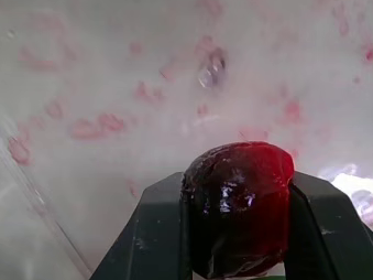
From the point at column 209, row 118, how far is the dark red cherry located at column 237, row 207? Roughly is fine. Answer: 3 cm
Tell me how far into the scene the dark red cherry located at column 237, row 207 sits, measured from the camera. Roughly is fine. Answer: 8 cm
The point at column 257, row 272 is how far from the camera? Roughly is fine. Answer: 9 cm
the point at column 42, row 217 or the point at column 145, row 236 nearer to camera Answer: the point at column 145, row 236
What's the distance from my viewpoint to the point at column 263, row 29? Roughly is fine. Answer: 10 cm
What's the depth of the point at column 27, row 202 in this frame? Roughly is fine. Answer: 11 cm
Under 6 cm from the camera, the point at column 309, row 151? Answer: no
